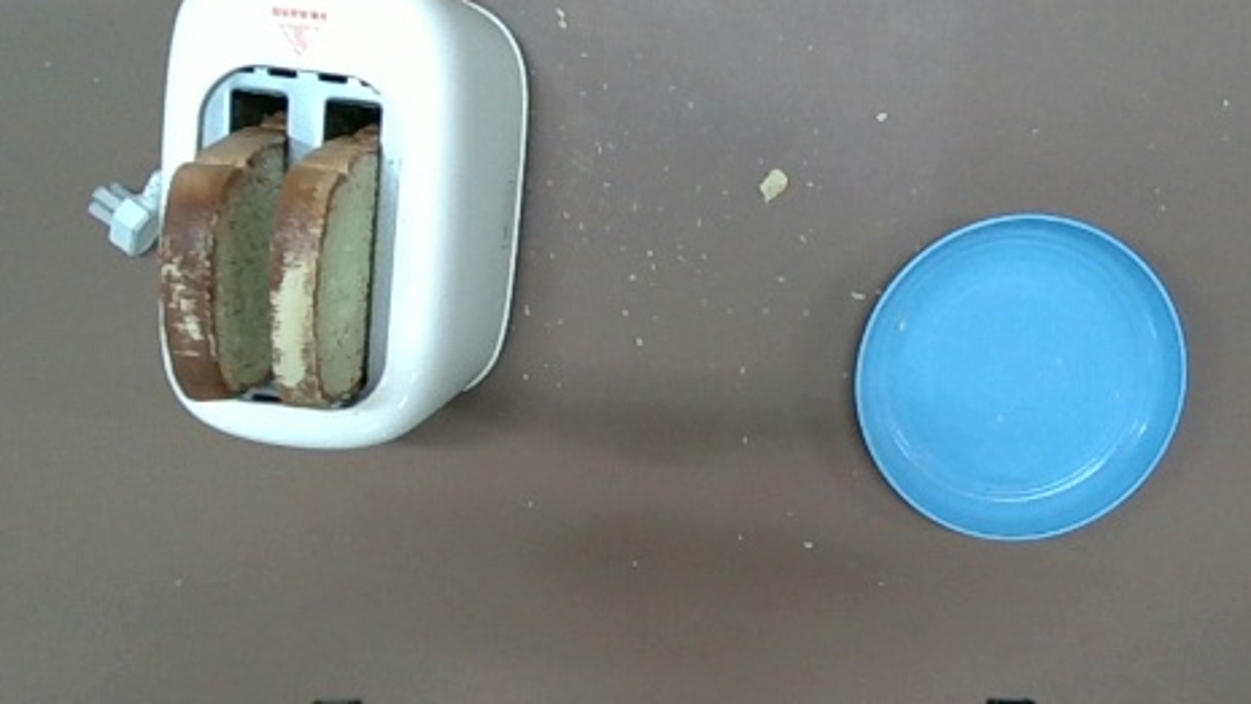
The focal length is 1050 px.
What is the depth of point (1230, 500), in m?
0.660
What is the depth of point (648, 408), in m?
0.643
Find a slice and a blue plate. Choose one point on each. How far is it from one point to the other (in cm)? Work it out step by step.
Slice: at (324, 219), depth: about 39.6 cm
Blue plate: at (1020, 368), depth: about 63.7 cm
Difference across the image: about 33.4 cm
Depth difference = 63.7 - 39.6 = 24.1 cm
Straight-line distance = sqrt(difference across the image^2 + depth difference^2) = sqrt(33.4^2 + 24.1^2) = 41.2 cm
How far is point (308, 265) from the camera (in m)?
0.392
